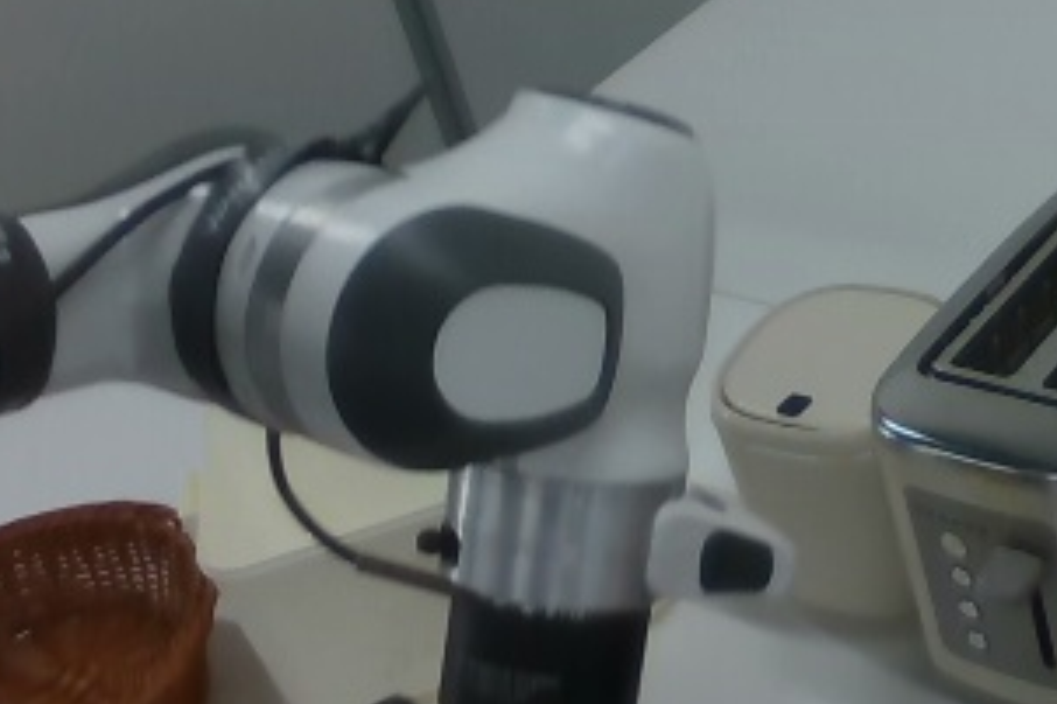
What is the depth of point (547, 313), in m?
0.69
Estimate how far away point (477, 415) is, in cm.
68.2
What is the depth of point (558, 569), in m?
0.75
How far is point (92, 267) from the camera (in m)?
0.71
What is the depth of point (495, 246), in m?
0.68
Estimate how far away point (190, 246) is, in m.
0.72
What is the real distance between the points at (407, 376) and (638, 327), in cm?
10.3
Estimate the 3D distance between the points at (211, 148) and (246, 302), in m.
0.09
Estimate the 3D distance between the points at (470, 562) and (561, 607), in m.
0.04
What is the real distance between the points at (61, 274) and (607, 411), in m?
0.19
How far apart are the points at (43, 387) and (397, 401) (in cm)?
13.1
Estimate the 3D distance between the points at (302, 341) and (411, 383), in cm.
3.8
